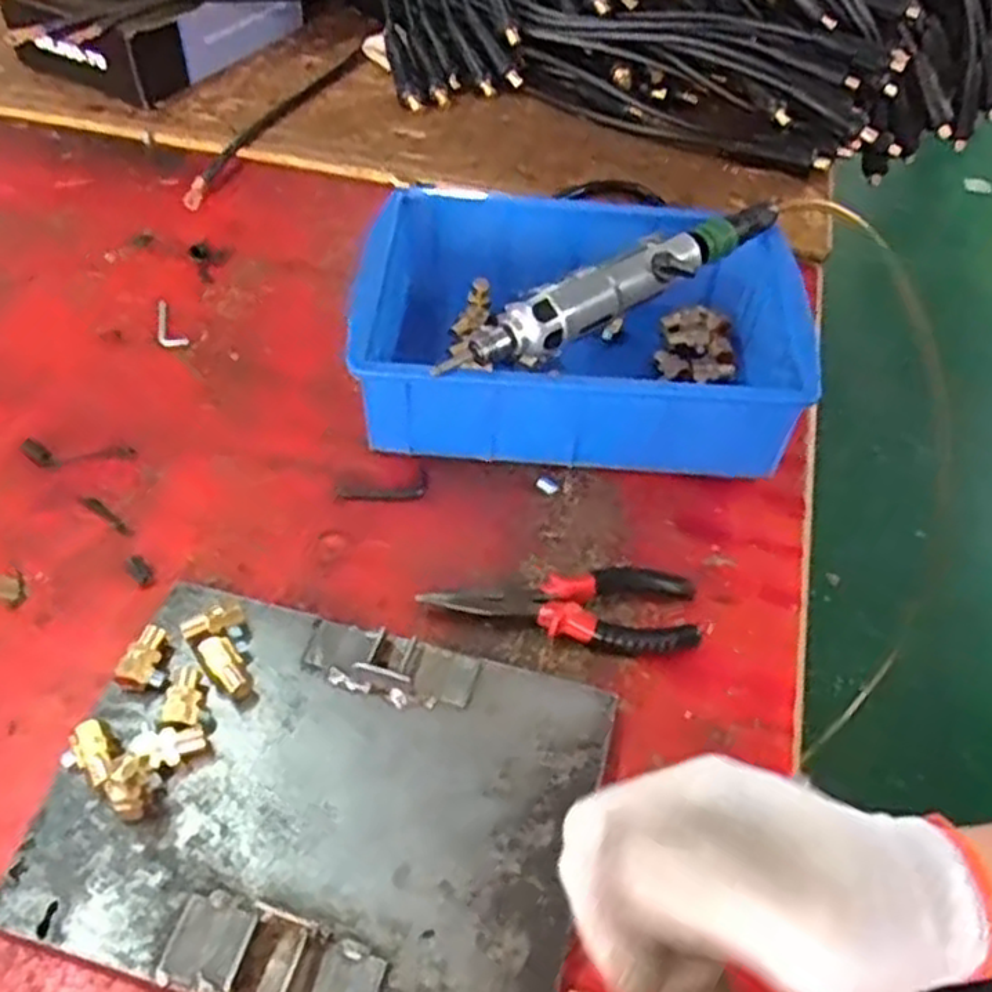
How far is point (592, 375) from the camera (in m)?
0.588
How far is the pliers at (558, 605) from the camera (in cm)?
52.7
